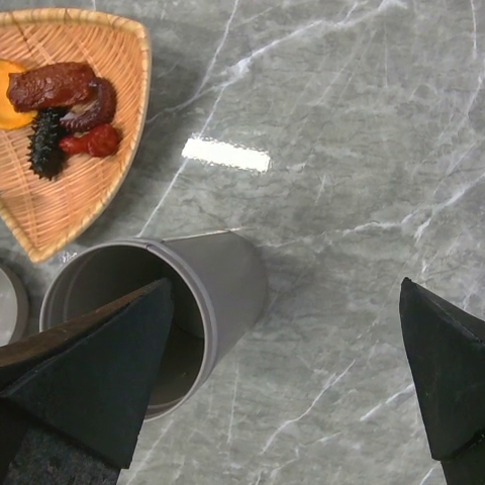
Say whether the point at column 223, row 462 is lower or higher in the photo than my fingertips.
Lower
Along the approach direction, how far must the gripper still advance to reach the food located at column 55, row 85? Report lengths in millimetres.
244 millimetres
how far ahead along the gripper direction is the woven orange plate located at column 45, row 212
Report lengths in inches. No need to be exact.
7 inches
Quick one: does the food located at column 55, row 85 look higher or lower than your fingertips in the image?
Higher
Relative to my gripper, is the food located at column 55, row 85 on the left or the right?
Left
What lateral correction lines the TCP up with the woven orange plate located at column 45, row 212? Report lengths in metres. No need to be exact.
0.23 metres left
